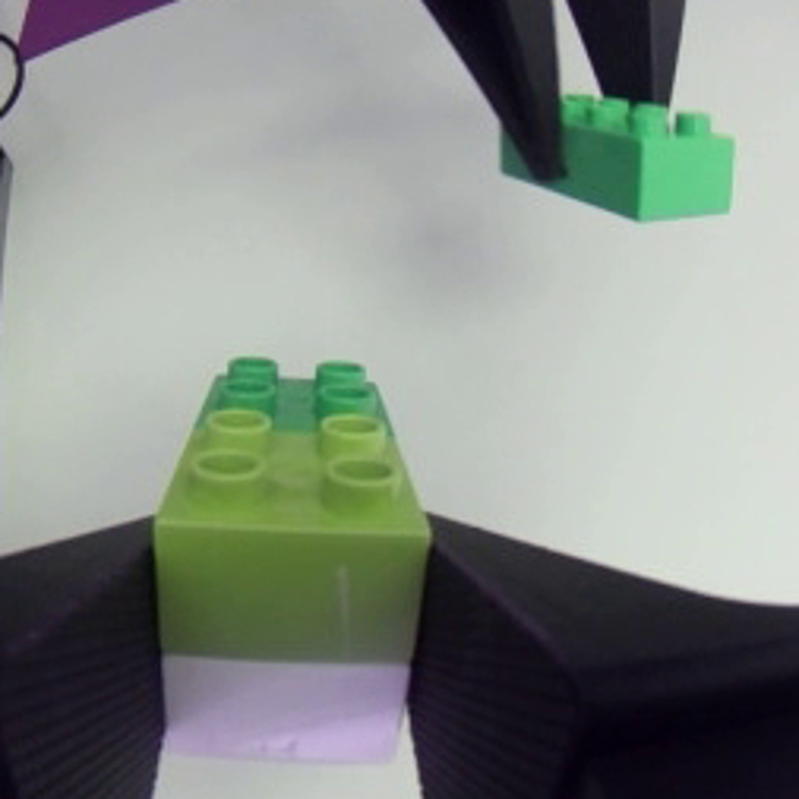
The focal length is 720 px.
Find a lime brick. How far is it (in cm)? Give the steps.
Pixel: (295, 528)
Endpoints: (163, 504), (421, 515)
Size in pixels = √((421 - 163)² + (515 - 504)²) = 258 px
Real size ≈ 3.1 cm
Distance = focal length · real size / size in pixels = 720 · 3.1 / 258 = 8.7 cm
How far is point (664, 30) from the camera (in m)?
0.164
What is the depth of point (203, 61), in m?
0.549
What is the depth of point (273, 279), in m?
0.369
